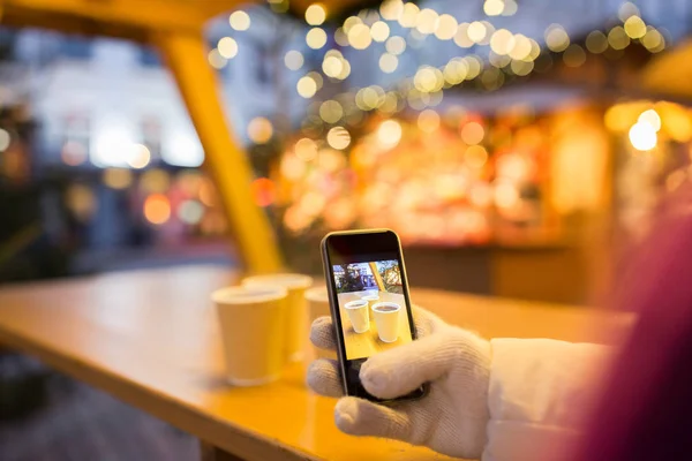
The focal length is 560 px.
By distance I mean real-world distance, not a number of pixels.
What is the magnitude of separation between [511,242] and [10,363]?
11.0ft

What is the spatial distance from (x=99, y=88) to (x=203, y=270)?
8002mm

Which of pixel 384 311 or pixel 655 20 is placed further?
pixel 655 20

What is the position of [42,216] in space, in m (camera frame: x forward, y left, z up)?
(3.24, 1.77, 0.08)

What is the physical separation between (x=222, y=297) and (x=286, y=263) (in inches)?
65.8

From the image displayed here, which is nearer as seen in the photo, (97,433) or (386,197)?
(97,433)

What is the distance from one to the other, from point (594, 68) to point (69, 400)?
13.7 ft

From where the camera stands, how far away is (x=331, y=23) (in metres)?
1.76

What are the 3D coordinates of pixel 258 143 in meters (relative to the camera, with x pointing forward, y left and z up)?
(3.92, 0.61, 0.61)

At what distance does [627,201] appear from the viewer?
4230 mm

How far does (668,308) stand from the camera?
0.94 ft

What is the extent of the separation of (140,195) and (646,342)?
370 inches

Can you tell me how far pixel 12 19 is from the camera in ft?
5.73

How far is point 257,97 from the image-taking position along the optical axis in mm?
9625

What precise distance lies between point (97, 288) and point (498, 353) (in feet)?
4.78

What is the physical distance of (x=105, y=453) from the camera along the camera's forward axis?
2324 millimetres

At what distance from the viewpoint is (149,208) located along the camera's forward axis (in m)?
9.21

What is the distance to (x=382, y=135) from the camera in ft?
19.0

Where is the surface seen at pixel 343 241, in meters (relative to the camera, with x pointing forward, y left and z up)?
(0.55, 0.00, -0.01)

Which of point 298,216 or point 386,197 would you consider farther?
point 386,197

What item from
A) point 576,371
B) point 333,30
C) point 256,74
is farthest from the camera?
point 256,74

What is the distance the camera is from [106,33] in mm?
1917

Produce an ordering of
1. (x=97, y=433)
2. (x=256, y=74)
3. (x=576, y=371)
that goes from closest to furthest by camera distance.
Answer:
(x=576, y=371) → (x=97, y=433) → (x=256, y=74)
